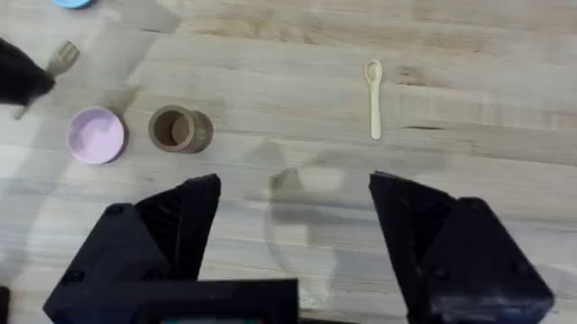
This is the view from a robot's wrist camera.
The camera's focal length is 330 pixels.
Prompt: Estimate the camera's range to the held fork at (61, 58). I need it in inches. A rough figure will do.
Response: The z-distance from the camera to the held fork at (61, 58) is 15 inches.

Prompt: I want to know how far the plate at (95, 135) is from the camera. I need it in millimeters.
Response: Relative to the camera, the plate at (95, 135) sits at a depth of 457 millimeters.

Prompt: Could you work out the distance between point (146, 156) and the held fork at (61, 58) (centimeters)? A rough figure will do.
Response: A straight line from point (146, 156) to the held fork at (61, 58) would be 15 centimeters long.

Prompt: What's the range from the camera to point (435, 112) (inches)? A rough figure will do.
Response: In camera coordinates, point (435, 112) has a depth of 18 inches.

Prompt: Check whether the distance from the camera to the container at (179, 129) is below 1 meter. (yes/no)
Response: yes

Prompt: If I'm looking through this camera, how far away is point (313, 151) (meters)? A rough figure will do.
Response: Point (313, 151) sits 0.46 meters from the camera.

